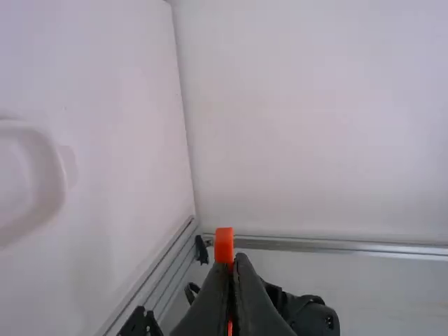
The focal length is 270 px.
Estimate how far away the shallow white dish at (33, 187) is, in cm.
35.2
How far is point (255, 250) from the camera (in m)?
1.00
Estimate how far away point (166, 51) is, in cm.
79.0
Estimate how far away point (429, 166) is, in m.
0.80
